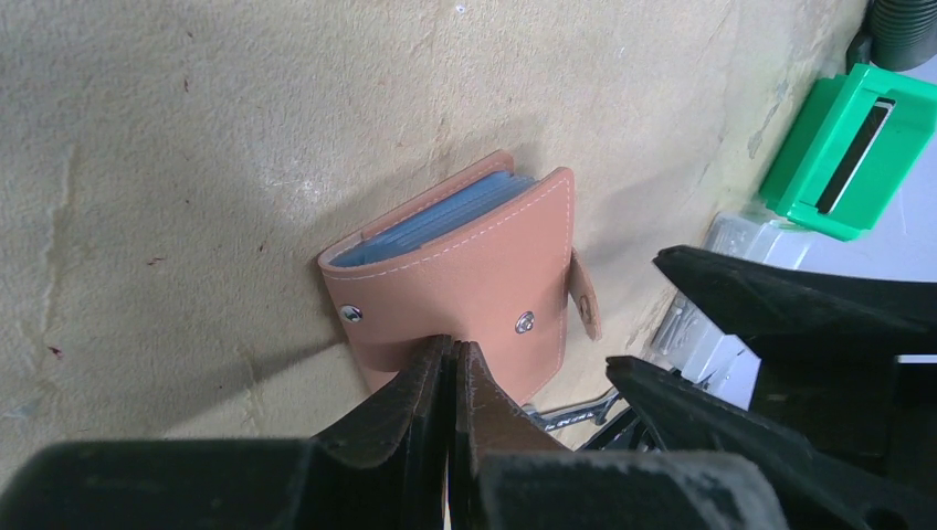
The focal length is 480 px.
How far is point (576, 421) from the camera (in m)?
0.335
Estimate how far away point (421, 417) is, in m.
0.083
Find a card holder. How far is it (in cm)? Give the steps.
Location: (480, 286)
Endpoints: (356, 361), (570, 244)
Size in pixels = √((570 - 356)² + (361 - 244)²) = 244 px
Physical size ≈ 8.0 cm
Depth = focal length × physical size / size in pixels = 480 × 8.0 / 244 = 15.7 cm
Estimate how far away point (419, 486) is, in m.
0.065
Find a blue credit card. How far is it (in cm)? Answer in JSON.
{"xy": [473, 201], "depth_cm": 14.4}
